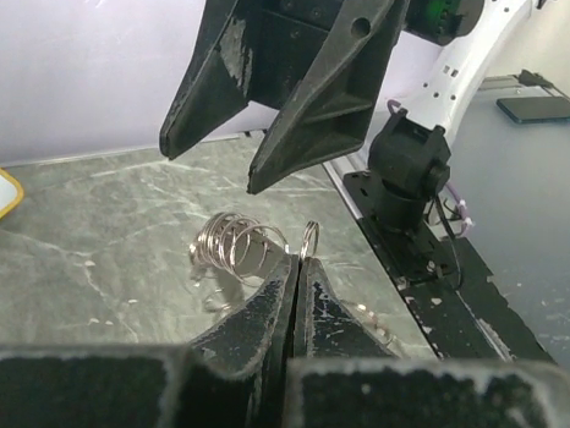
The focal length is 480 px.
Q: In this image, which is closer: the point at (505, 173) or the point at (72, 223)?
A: The point at (72, 223)
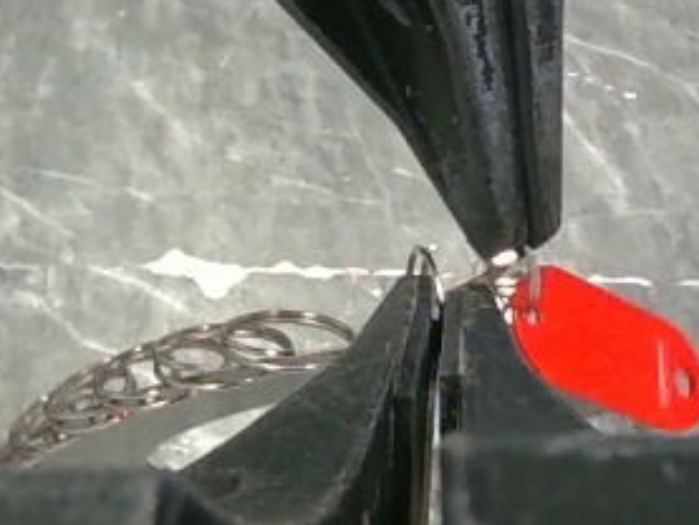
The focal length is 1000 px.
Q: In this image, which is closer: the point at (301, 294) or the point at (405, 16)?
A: The point at (405, 16)
